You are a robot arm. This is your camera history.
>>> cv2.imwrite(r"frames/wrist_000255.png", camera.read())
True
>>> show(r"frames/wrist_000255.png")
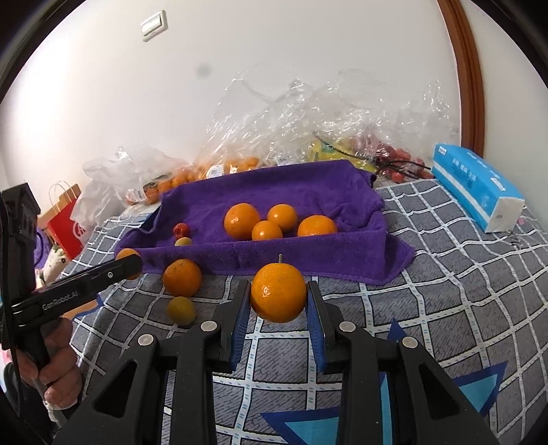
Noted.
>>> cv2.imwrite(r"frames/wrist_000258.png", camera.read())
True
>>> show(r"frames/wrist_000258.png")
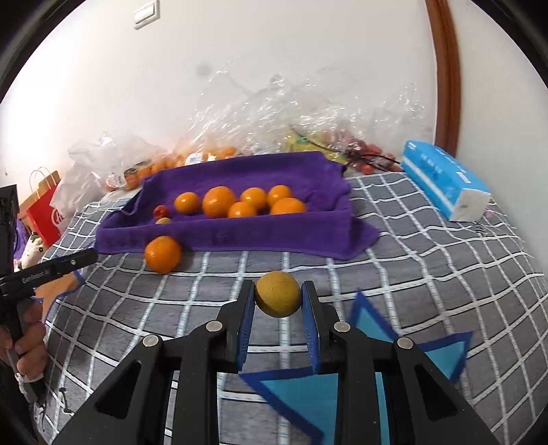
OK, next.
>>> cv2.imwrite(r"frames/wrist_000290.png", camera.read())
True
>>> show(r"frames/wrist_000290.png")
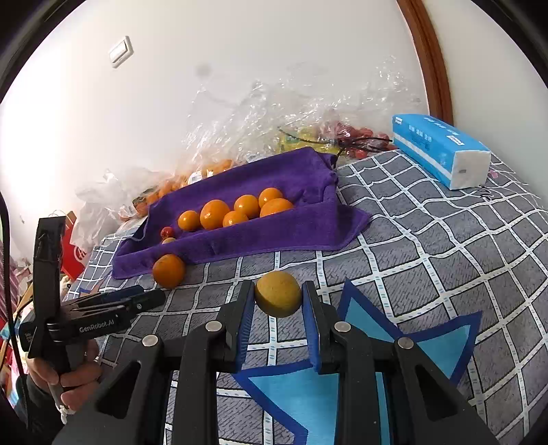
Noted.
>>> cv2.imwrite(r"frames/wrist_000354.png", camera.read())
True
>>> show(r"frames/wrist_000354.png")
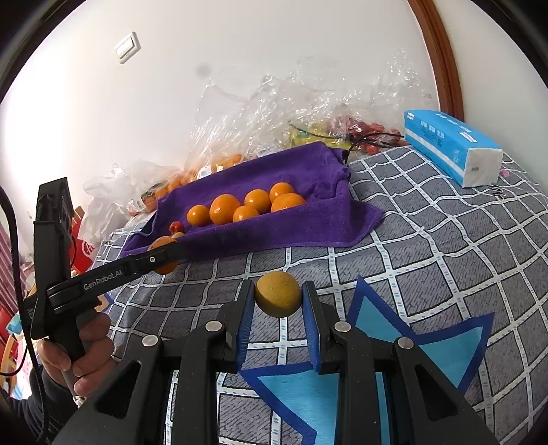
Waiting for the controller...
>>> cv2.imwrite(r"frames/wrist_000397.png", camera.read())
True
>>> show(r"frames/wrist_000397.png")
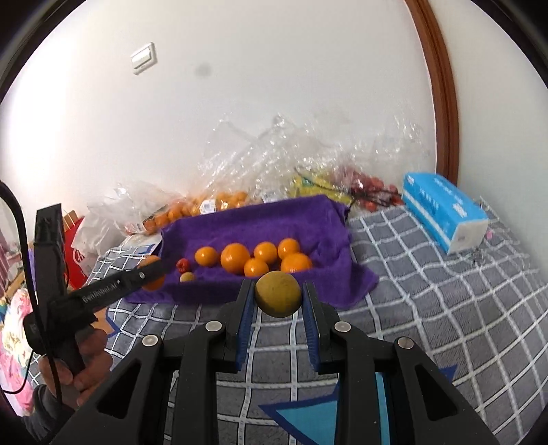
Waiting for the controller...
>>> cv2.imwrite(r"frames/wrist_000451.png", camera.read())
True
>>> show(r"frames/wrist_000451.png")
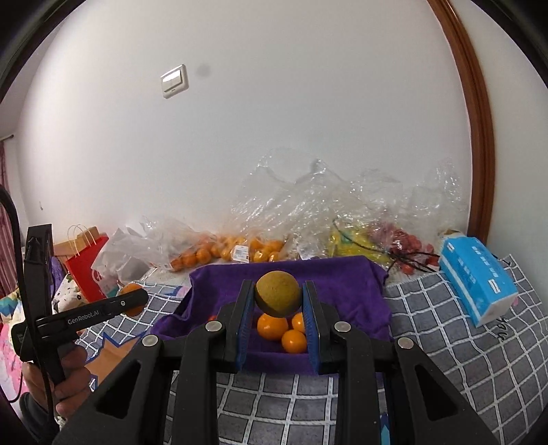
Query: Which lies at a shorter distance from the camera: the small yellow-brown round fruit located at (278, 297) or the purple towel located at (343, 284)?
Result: The small yellow-brown round fruit is closest.
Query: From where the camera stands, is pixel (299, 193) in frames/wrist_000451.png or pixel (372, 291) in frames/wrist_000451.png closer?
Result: It looks like pixel (372, 291) in frames/wrist_000451.png is nearer.
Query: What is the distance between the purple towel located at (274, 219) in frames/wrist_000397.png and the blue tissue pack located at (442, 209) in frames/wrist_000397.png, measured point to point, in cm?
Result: ~29.6 centimeters
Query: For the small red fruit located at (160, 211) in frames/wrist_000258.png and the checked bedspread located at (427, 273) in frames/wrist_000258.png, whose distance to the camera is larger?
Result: The small red fruit is the more distant one.
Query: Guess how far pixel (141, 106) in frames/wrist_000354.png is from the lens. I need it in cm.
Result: 43.8 centimeters or so.
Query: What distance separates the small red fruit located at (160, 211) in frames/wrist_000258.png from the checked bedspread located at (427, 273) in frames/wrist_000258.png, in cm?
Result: roughly 33.7 centimeters
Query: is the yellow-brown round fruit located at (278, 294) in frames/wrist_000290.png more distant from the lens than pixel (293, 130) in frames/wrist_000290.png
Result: No.
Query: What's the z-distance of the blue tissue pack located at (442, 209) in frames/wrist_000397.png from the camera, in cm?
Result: The blue tissue pack located at (442, 209) in frames/wrist_000397.png sits about 22.9 centimeters away.
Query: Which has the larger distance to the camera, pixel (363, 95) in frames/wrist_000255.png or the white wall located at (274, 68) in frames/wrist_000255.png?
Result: The white wall located at (274, 68) in frames/wrist_000255.png is further away.
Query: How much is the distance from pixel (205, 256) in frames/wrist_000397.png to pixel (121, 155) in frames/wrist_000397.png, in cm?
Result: It comes to 54.1 centimeters.
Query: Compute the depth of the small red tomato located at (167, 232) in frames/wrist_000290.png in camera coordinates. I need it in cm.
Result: Roughly 30.0 centimeters from the viewpoint.
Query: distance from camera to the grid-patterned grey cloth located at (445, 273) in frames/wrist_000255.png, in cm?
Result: 14.6 centimeters or so.
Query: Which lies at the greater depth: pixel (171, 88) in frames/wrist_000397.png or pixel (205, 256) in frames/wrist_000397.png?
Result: Pixel (171, 88) in frames/wrist_000397.png is deeper.
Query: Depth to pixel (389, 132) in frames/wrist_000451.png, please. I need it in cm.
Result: Close to 39.9 centimeters.
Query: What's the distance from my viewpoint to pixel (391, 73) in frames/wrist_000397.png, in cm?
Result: That's 36.3 centimeters.
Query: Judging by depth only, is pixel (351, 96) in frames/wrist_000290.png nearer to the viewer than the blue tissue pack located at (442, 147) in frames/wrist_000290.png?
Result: No.
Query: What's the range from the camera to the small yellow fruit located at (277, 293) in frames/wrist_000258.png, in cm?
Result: About 10.5 centimeters from the camera.
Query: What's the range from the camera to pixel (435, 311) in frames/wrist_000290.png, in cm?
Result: 10.7 centimeters.
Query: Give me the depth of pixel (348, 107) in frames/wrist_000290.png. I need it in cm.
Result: Somewhere near 34.3 centimeters.
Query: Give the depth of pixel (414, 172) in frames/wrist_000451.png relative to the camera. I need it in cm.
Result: Around 42.2 centimeters.
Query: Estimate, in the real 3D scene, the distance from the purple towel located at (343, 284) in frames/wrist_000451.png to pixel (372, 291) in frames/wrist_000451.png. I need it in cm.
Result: I'd say 7.5 centimeters.
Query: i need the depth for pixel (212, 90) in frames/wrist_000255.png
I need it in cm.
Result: The camera is 41.2 centimeters from pixel (212, 90) in frames/wrist_000255.png.
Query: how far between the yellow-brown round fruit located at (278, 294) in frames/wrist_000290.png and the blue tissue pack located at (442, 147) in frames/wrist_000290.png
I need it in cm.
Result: Close to 25.0 centimeters.
